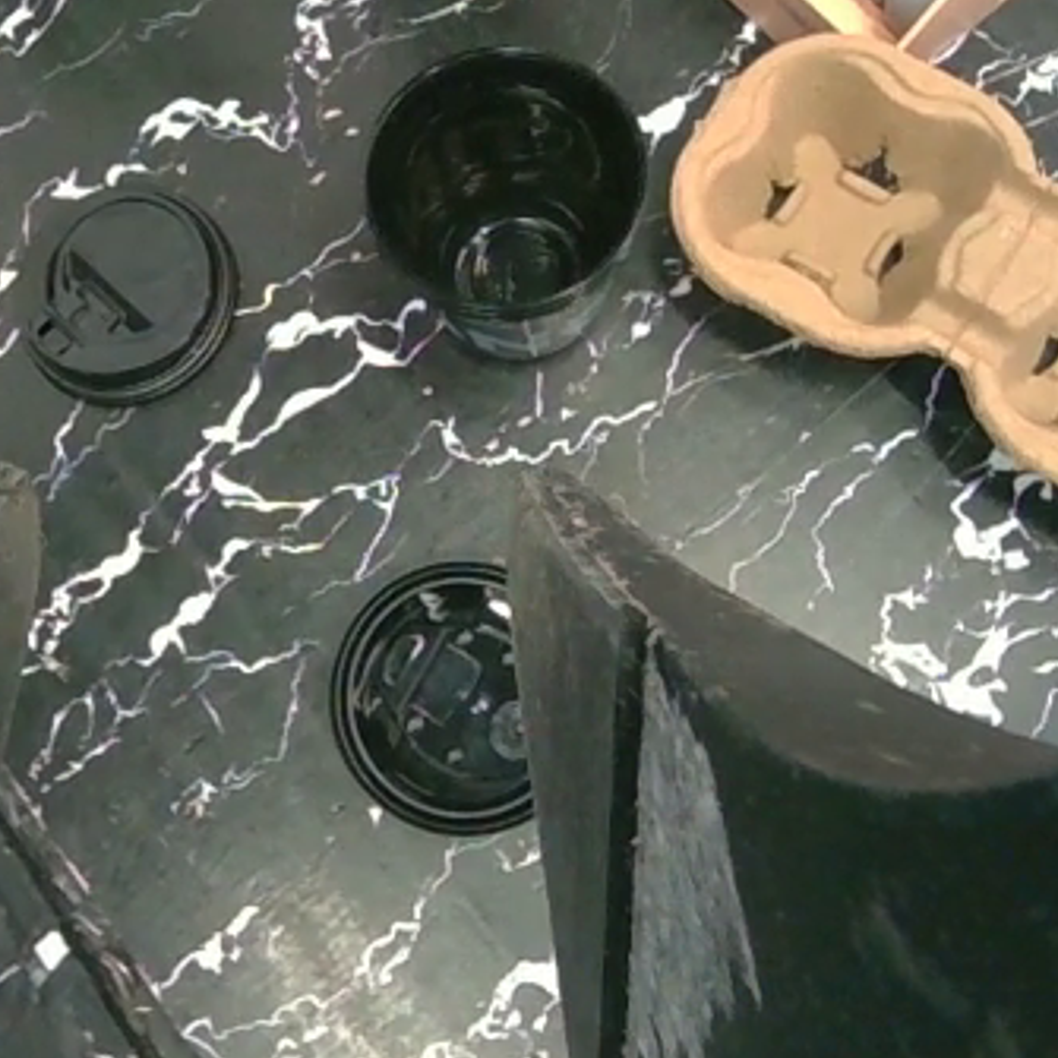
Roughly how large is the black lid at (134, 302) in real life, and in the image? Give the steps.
True size: about 8.6 cm
Opposite edges: (108, 403), (162, 195)
Apparent size = sqrt((162 - 108)^2 + (403 - 195)^2) = 215 px
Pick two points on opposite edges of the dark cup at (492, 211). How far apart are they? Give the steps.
True size: about 9.2 cm
Opposite edges: (449, 324), (551, 59)
Apparent size = sqrt((551 - 449)^2 + (324 - 59)^2) = 284 px
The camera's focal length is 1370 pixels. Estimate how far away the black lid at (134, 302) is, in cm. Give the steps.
Depth = focal length * true size / apparent size = 1370 * 8.6 / 215 = 54.8 cm
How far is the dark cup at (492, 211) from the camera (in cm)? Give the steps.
Depth = focal length * true size / apparent size = 1370 * 9.2 / 284 = 44.4 cm
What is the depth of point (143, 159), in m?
0.565
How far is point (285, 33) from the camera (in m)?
0.570
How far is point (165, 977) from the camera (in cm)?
46.9
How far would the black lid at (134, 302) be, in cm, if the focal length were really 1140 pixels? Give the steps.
Depth = focal length * true size / apparent size = 1140 * 8.6 / 215 = 45.6 cm
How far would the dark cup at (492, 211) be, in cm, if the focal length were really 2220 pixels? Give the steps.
Depth = focal length * true size / apparent size = 2220 * 9.2 / 284 = 71.9 cm
